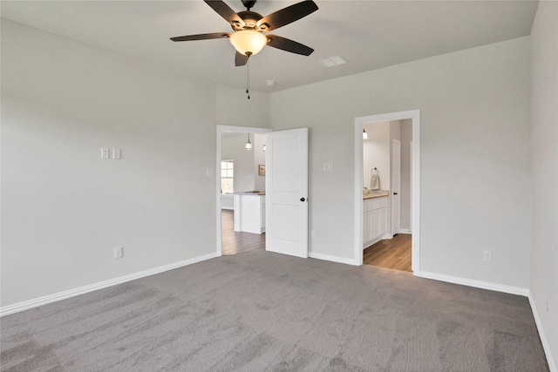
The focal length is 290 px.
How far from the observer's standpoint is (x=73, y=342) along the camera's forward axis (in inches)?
85.4

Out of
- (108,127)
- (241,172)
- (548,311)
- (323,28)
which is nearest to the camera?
(548,311)

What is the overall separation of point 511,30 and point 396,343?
3.03m

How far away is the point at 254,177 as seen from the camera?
31.0 feet

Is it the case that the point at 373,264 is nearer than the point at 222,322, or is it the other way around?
the point at 222,322

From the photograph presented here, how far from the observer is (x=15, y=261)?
8.74 ft

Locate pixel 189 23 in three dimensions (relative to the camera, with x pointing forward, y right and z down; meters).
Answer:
(2.65, -0.81, -1.47)

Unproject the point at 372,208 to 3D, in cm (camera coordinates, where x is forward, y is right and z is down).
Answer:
(501, 160, 39)

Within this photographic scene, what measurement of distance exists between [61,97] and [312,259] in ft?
11.9

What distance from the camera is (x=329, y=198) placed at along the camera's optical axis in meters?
4.30

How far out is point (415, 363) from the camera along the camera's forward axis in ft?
6.22

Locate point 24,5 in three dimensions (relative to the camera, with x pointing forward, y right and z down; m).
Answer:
(2.39, -2.07, -1.47)

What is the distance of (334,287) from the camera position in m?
3.23

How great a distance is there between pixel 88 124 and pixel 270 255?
9.69ft

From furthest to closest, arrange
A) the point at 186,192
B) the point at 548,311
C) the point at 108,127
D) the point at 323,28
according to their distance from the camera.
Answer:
the point at 186,192
the point at 108,127
the point at 323,28
the point at 548,311

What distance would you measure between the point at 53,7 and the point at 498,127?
14.1 feet

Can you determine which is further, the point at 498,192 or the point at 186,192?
the point at 186,192

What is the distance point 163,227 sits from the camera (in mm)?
3822

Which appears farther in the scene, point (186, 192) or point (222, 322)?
point (186, 192)

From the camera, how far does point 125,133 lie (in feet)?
11.2

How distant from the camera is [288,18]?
2020mm

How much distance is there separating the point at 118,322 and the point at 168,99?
267cm

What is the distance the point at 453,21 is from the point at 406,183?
13.7ft
